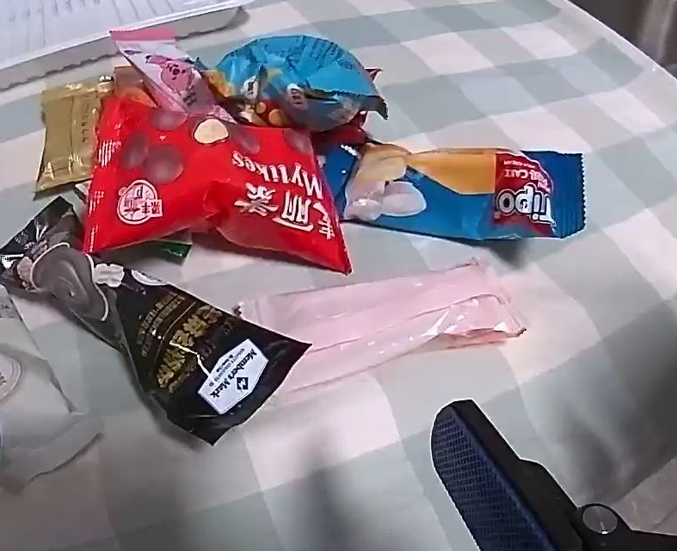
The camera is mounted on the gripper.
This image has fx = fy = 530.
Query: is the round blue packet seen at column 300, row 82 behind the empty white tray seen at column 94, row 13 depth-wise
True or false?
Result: False
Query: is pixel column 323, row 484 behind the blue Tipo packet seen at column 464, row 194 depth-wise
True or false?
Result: False
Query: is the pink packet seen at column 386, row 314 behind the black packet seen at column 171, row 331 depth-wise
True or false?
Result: True
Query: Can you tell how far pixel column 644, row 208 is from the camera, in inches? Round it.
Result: 12 inches
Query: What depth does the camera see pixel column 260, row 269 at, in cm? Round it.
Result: 25 centimeters
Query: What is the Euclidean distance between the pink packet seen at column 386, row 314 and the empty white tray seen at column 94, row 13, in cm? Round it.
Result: 42 centimeters
